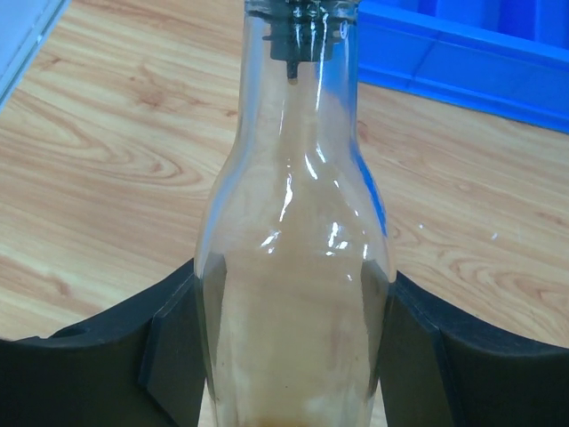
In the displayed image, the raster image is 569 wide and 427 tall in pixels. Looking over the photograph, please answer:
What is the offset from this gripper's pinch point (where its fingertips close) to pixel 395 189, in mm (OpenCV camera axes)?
(90, -40, 174)

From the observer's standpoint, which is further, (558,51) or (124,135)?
(124,135)

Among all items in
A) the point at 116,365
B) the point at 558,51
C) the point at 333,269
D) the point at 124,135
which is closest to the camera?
the point at 116,365

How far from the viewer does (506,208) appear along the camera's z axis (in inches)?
12.80

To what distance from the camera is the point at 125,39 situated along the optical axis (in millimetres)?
348

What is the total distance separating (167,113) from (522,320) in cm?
33.8

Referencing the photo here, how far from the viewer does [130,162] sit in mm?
316

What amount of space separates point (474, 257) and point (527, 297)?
0.053m

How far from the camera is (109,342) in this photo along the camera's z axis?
65mm

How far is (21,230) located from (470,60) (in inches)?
14.60

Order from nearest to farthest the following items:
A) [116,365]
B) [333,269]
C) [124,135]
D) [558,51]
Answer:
[116,365]
[333,269]
[558,51]
[124,135]

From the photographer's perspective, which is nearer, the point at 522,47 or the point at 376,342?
the point at 376,342

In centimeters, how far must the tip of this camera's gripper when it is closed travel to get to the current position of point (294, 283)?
5.1

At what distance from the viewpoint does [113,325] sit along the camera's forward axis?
80 mm

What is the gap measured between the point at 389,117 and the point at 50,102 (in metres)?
0.292

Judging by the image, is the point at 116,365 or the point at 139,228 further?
the point at 139,228

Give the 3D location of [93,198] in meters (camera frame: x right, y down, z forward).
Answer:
(-0.150, -0.012, 0.305)

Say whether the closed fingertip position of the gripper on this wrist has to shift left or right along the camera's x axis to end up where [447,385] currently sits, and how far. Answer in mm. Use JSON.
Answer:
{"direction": "right", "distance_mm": 24}

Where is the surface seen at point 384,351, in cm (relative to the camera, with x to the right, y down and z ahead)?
(2.9, 4.0, 10.8)

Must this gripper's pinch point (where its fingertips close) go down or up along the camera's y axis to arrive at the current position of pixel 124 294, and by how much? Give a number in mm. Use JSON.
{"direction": "down", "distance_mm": 40}

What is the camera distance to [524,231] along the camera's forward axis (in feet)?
1.050

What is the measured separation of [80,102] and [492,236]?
366 mm

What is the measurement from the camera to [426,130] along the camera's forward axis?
0.341 metres

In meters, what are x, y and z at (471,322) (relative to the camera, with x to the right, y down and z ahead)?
(0.042, 0.025, 0.084)

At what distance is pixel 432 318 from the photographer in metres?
0.085

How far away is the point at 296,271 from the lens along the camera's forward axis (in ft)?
0.320

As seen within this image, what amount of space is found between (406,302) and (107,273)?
25.5cm
